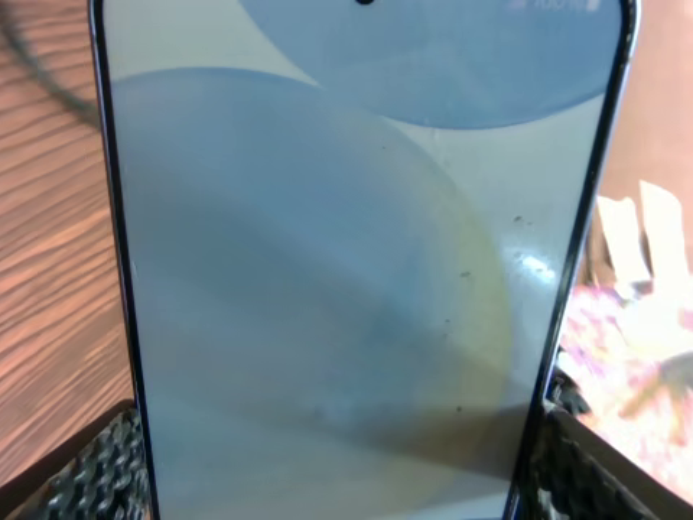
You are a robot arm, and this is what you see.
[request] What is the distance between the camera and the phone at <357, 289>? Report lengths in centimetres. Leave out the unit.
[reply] 8.3
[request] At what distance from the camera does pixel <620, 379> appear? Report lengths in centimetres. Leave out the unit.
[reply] 98.7
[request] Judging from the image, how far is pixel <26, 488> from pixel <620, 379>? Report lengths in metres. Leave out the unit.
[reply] 1.127
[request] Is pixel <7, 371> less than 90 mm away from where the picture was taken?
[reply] No
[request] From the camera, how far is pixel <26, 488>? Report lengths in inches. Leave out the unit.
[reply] 2.2
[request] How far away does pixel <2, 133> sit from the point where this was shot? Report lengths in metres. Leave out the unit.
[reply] 0.220
